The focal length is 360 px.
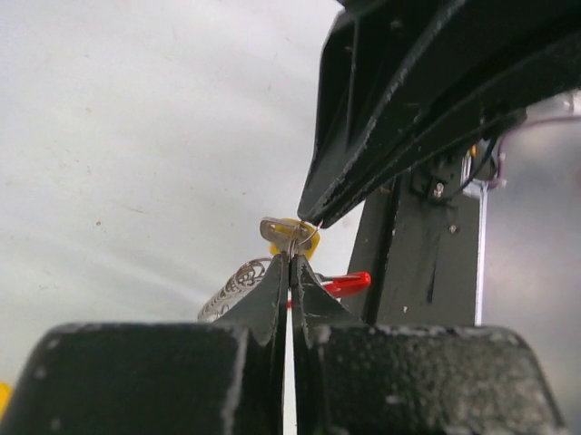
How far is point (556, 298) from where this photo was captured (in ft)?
1.492

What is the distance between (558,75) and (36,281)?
1.176 feet

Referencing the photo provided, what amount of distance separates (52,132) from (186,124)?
130 millimetres

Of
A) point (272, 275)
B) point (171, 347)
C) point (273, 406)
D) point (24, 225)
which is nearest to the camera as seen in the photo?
point (171, 347)

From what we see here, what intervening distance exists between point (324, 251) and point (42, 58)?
368 mm

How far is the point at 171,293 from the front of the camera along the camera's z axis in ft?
1.047

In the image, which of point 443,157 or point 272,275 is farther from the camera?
point 443,157

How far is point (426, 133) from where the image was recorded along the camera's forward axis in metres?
0.120

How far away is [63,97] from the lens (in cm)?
36.6

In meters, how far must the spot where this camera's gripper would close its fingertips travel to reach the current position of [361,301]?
0.251

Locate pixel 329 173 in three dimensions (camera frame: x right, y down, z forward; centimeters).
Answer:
(1.4, -1.9, 14.4)

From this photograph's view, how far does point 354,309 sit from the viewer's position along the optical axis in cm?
37.1

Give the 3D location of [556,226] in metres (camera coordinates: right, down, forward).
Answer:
(0.384, 0.008, 0.513)

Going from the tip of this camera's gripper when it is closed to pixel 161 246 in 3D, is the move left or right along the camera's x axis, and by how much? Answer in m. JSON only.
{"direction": "left", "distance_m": 0.123}

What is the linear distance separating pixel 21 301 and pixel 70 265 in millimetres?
43

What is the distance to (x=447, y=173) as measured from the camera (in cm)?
47.7

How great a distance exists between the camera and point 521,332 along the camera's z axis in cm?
41.8

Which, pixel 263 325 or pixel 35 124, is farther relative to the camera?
pixel 35 124

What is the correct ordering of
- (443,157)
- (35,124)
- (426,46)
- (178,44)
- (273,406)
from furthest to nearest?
(443,157) > (178,44) > (35,124) > (426,46) > (273,406)

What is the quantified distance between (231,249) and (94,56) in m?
0.274

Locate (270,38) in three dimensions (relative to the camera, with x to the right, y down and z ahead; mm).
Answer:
(-33, -256, 495)

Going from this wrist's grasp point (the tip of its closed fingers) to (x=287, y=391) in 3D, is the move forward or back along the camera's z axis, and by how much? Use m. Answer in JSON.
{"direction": "back", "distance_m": 0.046}

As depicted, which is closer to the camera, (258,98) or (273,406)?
(273,406)

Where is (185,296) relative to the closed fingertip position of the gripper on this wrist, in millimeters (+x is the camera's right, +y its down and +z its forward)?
(-96, 52, 172)

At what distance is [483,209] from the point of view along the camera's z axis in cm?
48.3

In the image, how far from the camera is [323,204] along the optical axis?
0.145m

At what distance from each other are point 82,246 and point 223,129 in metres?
0.194
